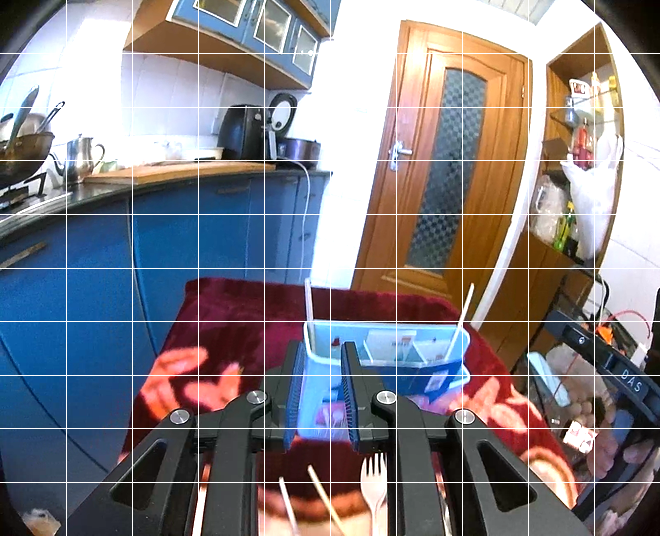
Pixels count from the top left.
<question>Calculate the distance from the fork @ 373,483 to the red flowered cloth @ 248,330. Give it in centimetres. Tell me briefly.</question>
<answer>It comes to 27.8 cm.</answer>
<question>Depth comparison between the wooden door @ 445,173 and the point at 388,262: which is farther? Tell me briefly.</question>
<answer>The farther one is the point at 388,262.</answer>
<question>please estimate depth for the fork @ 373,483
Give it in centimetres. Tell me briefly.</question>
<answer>The depth is 18.7 cm.</answer>
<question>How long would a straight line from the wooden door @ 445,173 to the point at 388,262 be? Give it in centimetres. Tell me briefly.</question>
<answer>Around 64.9 cm, point to point.</answer>
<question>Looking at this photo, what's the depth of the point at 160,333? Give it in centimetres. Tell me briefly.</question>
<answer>It's roughly 59.5 cm from the lens.</answer>
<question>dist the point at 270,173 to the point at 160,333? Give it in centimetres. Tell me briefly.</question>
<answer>Just about 65.2 cm.</answer>
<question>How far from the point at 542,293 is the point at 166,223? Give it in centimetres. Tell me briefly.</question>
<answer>It comes to 134.4 cm.</answer>
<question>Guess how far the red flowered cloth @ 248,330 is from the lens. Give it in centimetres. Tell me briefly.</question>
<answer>Roughly 37.6 cm from the viewpoint.</answer>
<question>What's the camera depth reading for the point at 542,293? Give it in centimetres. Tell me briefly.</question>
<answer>Somewhere near 78.2 cm.</answer>
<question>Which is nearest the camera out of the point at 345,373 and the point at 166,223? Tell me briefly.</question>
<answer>The point at 345,373 is the nearer one.</answer>
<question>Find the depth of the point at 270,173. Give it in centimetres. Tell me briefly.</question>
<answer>85.1 cm from the camera.</answer>
